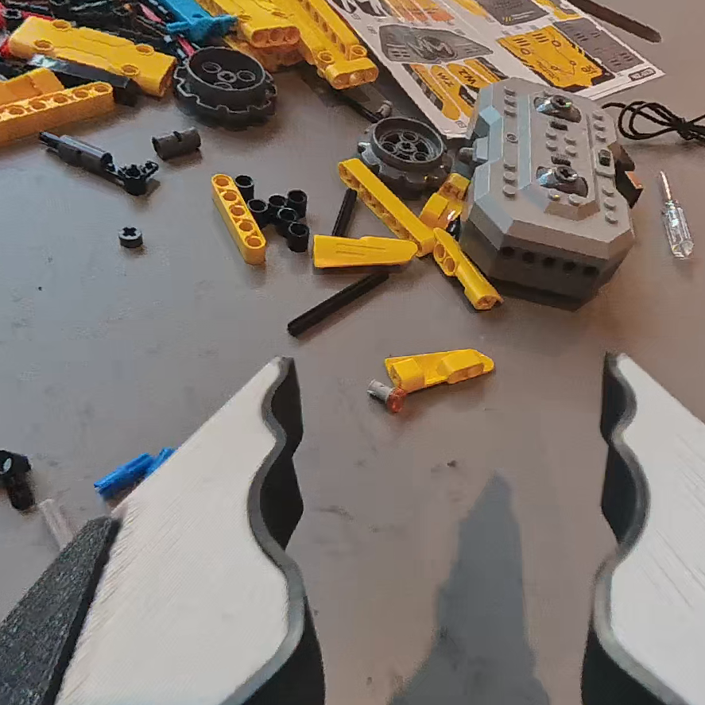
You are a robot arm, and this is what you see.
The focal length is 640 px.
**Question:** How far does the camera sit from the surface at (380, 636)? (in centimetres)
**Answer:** 16.4 cm

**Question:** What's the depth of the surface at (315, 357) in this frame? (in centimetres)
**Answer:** 22.0 cm

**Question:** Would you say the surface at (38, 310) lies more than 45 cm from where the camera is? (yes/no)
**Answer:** No

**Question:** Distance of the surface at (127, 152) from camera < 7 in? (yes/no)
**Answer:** No

